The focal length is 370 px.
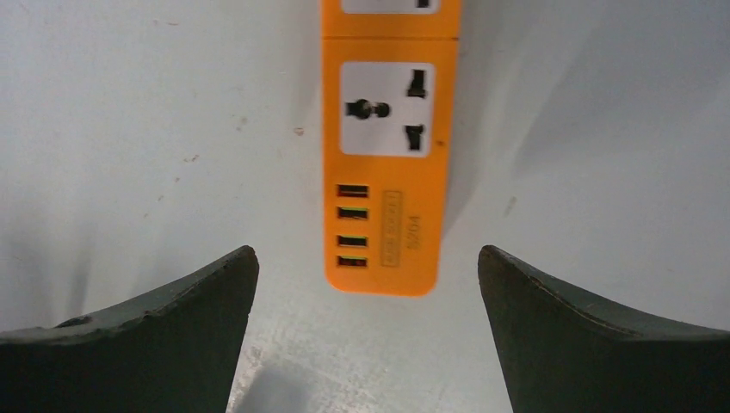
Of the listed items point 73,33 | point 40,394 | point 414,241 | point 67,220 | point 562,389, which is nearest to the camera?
point 40,394

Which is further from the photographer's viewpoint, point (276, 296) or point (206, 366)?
point (276, 296)

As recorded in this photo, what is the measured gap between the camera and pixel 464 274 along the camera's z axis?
187mm

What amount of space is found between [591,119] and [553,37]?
0.038 metres

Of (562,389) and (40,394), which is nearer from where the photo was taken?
(40,394)

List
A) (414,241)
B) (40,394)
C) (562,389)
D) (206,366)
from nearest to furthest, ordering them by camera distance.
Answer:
(40,394)
(562,389)
(206,366)
(414,241)

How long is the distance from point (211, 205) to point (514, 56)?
0.160 m

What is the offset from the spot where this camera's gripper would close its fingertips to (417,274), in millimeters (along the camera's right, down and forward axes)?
(21, 10, 6)

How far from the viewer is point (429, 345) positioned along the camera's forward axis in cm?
20.3

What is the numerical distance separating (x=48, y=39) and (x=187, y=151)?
8.1 cm

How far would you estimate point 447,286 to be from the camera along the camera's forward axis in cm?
19.1

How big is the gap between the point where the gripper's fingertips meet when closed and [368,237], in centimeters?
0.6

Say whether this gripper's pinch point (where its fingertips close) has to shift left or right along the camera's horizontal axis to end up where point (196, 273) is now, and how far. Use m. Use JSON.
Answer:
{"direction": "left", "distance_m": 0.051}

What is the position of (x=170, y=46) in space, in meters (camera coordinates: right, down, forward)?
(-0.091, -0.074, 0.169)

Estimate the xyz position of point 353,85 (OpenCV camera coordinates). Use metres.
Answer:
(-0.005, -0.044, 0.134)

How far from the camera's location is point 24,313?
23.2cm

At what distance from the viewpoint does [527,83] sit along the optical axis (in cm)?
15.5

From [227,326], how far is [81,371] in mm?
59

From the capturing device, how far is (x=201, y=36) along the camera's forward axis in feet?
0.543

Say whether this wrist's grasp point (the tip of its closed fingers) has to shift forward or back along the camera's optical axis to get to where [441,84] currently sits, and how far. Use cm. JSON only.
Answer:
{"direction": "back", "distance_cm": 1.8}

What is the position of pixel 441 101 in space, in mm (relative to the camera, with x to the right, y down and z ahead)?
(26, -38, 133)

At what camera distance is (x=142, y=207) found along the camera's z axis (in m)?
0.197

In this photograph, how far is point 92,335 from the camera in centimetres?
6.5

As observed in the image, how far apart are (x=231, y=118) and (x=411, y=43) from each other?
0.308 feet

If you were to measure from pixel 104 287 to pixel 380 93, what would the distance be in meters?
0.202

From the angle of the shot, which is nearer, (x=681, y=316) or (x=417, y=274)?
(x=417, y=274)

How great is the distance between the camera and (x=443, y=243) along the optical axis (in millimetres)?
183
